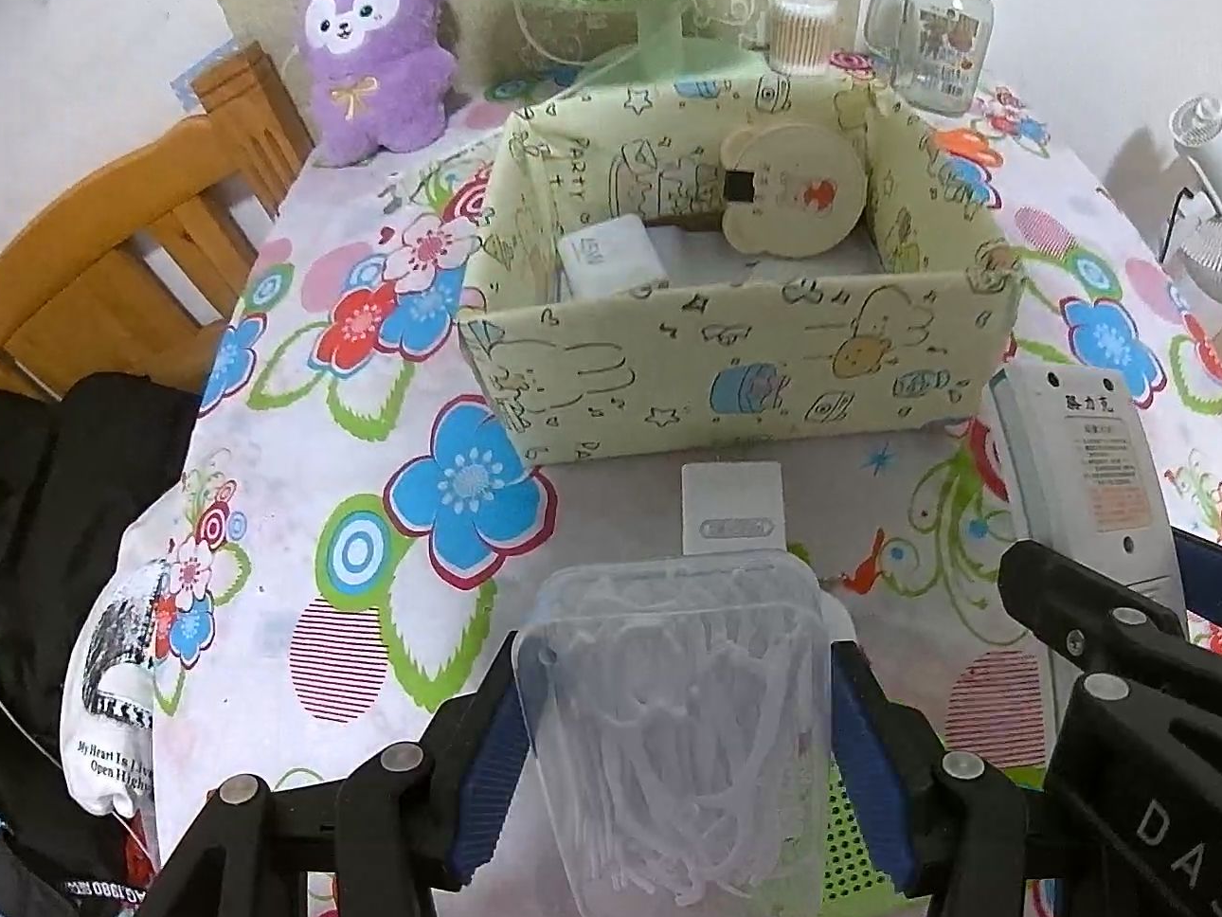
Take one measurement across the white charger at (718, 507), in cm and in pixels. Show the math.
Physical size ≈ 3.9 cm
Edges: (681, 509), (783, 504)
Size in the image = sqrt((783 - 681)^2 + (509 - 504)^2) = 102 px
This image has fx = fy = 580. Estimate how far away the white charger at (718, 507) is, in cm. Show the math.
Distance = focal length * physical size / size in the image = 580 * 3.9 / 102 = 22.2 cm
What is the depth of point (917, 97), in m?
0.376
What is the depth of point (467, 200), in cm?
34.9
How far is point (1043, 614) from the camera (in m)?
0.103
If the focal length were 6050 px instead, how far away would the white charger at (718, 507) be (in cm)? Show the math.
Distance = focal length * physical size / size in the image = 6050 * 3.9 / 102 = 231.3 cm
